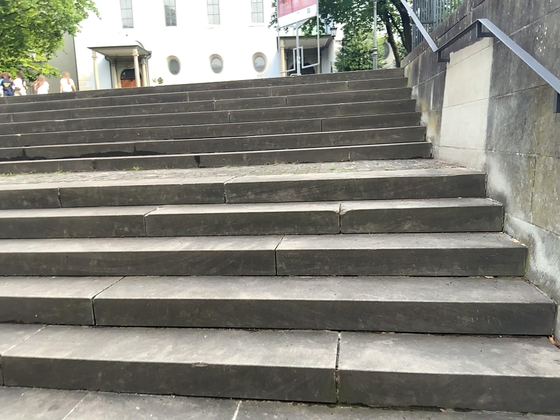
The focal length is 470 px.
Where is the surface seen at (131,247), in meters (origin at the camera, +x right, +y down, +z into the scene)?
(-0.85, 0.22, 2.77)

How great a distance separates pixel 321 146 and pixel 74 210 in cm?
230

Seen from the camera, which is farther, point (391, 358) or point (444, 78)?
point (444, 78)

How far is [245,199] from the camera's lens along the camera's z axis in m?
3.12

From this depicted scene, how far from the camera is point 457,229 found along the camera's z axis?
2574 mm

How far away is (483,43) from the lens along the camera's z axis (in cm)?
284

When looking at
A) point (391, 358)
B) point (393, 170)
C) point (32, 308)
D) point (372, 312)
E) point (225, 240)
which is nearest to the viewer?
point (391, 358)

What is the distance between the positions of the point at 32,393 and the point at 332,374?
4.21 ft

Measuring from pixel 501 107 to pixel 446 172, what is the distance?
1.61ft

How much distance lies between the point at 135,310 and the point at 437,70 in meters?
3.20

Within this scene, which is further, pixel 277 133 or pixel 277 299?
pixel 277 133

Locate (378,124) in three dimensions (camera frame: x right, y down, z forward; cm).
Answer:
(105, -87, 473)

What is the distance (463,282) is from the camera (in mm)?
2156

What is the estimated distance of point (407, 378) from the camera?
1.73 meters

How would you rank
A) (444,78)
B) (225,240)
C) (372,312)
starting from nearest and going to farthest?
(372,312), (225,240), (444,78)

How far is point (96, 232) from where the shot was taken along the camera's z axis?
2.99 m

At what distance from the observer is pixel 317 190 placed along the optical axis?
9.93ft

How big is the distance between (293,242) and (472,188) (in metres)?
1.11

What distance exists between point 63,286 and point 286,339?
123cm

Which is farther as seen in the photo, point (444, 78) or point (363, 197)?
point (444, 78)

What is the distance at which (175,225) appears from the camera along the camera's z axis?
9.73 feet

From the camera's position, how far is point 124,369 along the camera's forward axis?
193 centimetres

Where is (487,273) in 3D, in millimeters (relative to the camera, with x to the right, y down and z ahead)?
(1016, 302, 2230)
